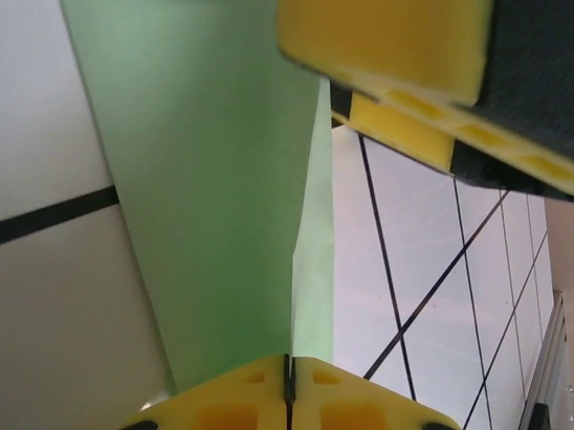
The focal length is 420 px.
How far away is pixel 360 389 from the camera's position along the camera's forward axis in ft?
0.24

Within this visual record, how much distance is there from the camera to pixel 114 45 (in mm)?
89

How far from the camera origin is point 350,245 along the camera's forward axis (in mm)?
160

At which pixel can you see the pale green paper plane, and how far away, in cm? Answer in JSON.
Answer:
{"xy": [213, 182], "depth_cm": 9.9}

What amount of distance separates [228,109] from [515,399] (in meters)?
0.38

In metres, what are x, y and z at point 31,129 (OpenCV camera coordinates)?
(-0.048, -0.016, 0.077)

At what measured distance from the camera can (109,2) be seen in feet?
0.29

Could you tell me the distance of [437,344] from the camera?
0.22m

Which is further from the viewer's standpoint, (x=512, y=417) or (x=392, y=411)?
(x=512, y=417)

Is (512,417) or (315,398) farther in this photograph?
(512,417)

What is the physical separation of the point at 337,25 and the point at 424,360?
0.623ft

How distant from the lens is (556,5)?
4.9 centimetres

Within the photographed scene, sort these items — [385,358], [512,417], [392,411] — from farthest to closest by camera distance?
[512,417] → [385,358] → [392,411]

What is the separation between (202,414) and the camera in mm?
68

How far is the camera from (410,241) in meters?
0.20

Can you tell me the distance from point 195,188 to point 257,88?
31 mm

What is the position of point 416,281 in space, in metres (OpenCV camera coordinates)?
(0.064, 0.033, 0.205)

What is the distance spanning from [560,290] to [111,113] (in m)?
0.65
